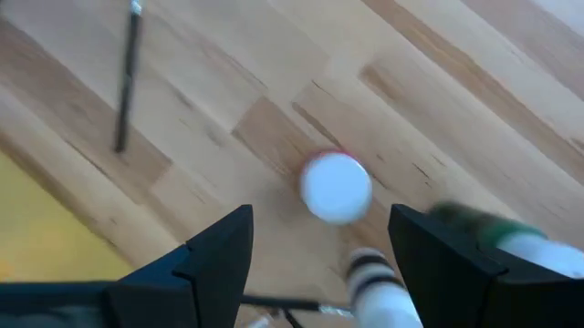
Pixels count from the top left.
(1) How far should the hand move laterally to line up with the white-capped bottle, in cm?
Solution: 0.5 centimeters to the right.
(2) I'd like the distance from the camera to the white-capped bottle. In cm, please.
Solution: About 11.7 centimeters.
